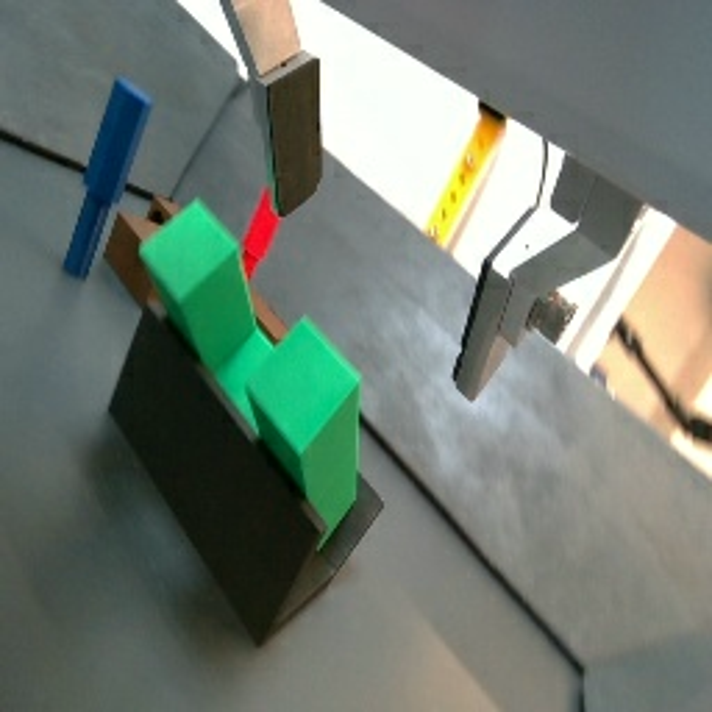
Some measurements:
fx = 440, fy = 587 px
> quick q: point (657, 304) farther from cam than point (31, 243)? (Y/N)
Y
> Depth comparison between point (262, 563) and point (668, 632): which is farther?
Point (668, 632)
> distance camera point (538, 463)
40.0 cm
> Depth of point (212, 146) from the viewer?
57.4 cm
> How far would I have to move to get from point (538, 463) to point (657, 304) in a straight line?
171.1 cm
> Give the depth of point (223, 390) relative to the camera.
19.2 cm
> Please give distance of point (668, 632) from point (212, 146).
61.7 cm
